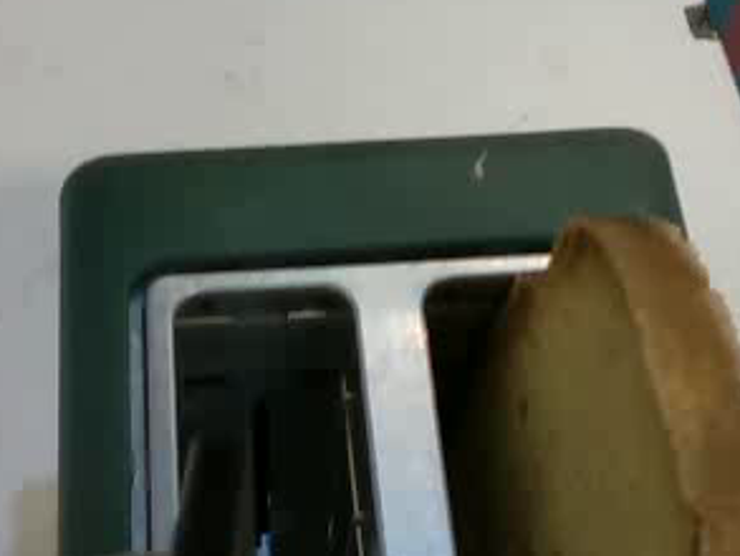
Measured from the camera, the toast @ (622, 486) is 246 mm away.
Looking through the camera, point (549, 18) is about 546 mm away.
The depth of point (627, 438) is 245 mm.
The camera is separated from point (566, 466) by 271 mm.
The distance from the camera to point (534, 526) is 287 mm.
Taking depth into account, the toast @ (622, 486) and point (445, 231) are 75 mm apart.
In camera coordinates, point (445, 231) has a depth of 302 mm.
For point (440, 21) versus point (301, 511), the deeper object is point (440, 21).
